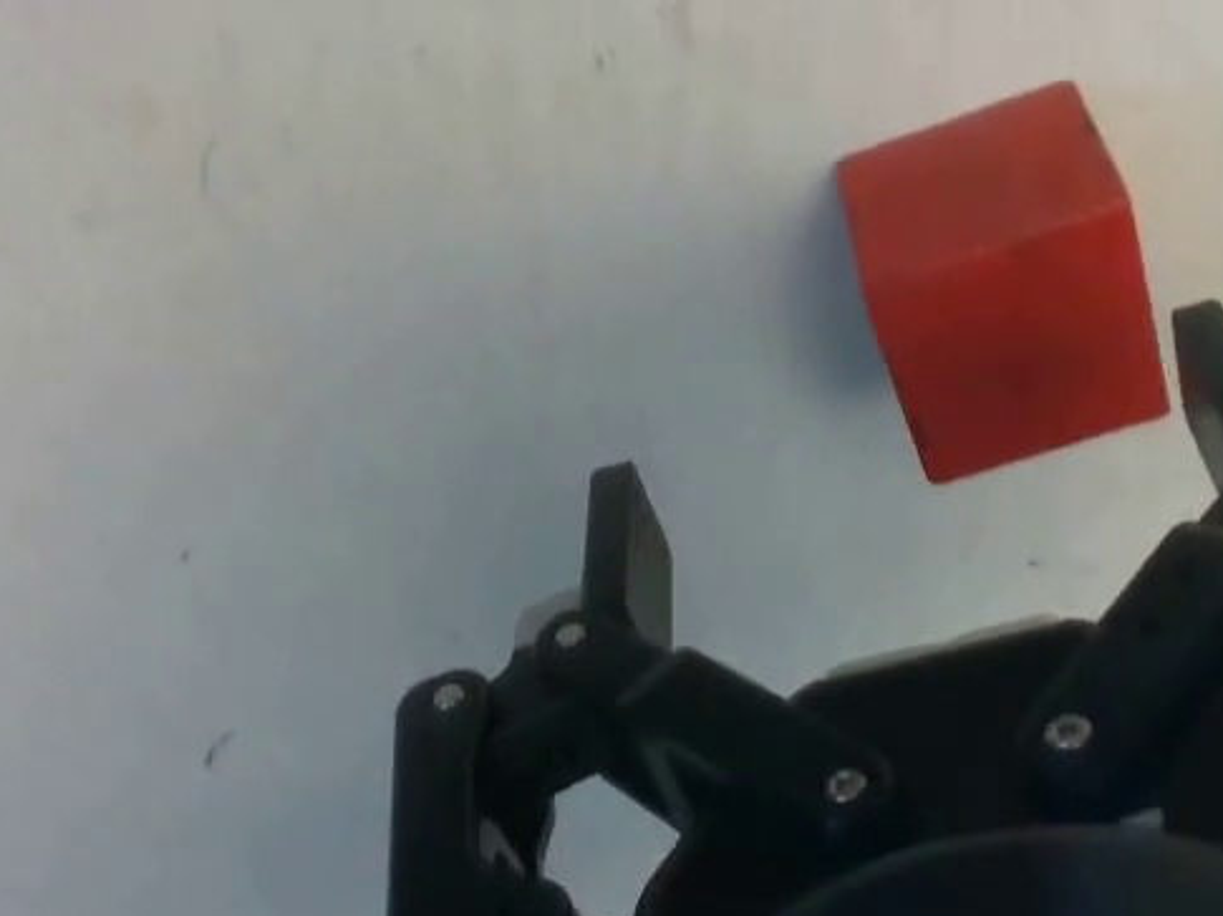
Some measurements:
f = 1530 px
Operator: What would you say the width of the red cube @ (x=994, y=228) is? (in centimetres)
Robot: 4.8
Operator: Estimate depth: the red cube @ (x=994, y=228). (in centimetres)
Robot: 27.5
